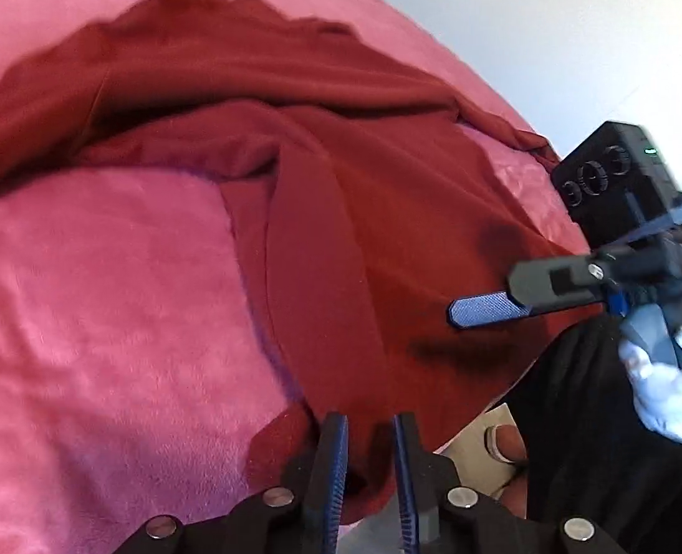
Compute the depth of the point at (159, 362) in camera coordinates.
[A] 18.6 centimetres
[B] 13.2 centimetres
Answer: B
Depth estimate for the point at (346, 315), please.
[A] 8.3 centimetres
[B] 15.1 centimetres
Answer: B
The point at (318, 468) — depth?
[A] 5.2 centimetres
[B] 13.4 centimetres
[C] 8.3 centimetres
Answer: C
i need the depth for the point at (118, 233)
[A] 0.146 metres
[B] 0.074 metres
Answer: A
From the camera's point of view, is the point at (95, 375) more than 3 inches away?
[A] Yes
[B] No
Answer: A
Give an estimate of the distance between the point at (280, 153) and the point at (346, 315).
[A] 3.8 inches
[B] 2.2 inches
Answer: A
